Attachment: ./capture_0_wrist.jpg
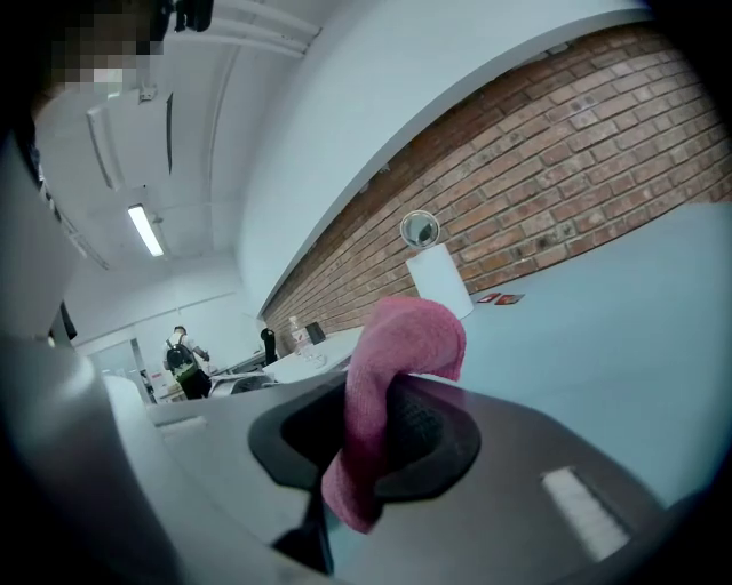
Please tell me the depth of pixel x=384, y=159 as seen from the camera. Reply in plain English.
Its depth is about 637 mm.
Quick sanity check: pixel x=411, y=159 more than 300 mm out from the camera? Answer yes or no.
yes
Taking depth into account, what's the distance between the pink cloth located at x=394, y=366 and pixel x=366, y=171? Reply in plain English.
Approximately 810 mm.
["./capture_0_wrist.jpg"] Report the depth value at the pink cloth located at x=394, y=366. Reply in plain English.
Its depth is about 84 mm.
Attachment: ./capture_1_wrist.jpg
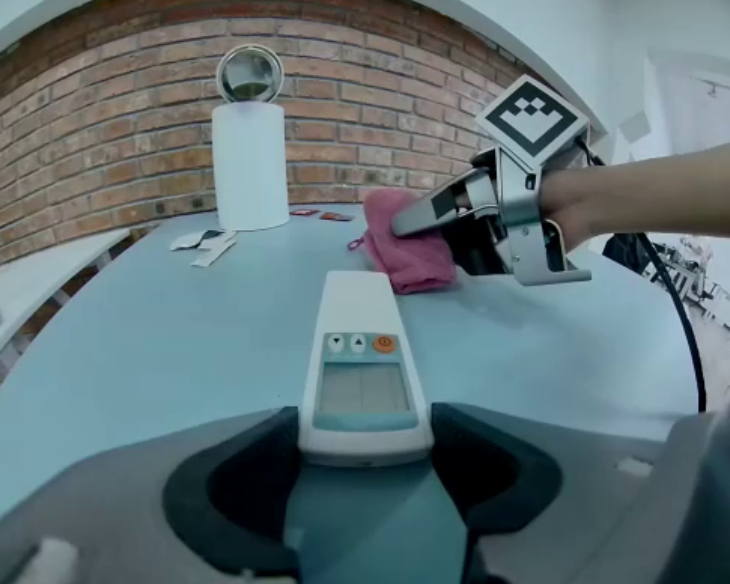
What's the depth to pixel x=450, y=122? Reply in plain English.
That's 650 mm.
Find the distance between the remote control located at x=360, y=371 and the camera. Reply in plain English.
The depth is 114 mm.
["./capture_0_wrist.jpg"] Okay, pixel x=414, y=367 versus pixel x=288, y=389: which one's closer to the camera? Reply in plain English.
I'd say pixel x=288, y=389.
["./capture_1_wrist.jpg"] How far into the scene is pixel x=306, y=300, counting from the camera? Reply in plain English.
Close to 194 mm.
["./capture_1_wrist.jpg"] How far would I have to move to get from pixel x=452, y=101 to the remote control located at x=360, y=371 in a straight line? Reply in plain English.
My estimate is 901 mm.
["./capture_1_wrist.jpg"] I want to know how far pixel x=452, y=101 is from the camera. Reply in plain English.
Roughly 613 mm from the viewpoint.
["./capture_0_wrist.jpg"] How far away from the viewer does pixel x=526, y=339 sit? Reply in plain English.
Somewhere near 205 mm.
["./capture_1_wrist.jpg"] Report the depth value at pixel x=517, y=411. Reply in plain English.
Looks like 106 mm.
